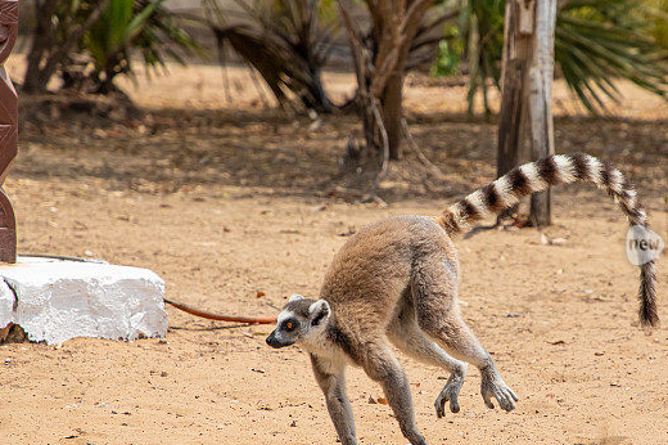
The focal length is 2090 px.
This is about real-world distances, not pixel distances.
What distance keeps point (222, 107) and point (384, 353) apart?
20.6 metres

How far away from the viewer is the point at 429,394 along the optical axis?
1059cm

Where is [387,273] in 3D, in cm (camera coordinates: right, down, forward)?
(23, 22, 894)

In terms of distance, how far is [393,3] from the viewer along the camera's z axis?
1845 cm

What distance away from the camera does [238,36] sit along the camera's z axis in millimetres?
24022

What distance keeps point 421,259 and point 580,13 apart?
1907 centimetres

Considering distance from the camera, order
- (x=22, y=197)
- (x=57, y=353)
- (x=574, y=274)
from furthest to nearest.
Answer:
(x=22, y=197)
(x=574, y=274)
(x=57, y=353)

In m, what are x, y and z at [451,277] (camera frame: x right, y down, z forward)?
(0.52, 0.24, 9.24)

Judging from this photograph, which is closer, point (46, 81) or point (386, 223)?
point (386, 223)

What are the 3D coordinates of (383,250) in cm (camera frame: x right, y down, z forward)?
(22, 12, 907)

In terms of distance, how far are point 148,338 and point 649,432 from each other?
3218 millimetres

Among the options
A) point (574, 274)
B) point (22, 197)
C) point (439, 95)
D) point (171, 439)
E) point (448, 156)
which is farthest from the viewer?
point (439, 95)

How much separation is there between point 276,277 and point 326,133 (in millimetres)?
11069

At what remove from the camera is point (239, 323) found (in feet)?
40.1

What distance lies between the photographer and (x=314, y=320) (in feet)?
27.3

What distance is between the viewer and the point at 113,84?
85.8ft

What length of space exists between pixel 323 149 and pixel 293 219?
6.00 m

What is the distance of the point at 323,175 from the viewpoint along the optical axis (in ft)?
67.9

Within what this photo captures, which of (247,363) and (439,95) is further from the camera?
(439,95)

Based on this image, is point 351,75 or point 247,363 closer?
point 247,363

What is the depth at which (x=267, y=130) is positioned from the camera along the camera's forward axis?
2539 centimetres

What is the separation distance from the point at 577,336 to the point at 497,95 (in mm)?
19003

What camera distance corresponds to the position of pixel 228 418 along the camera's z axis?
9619 mm
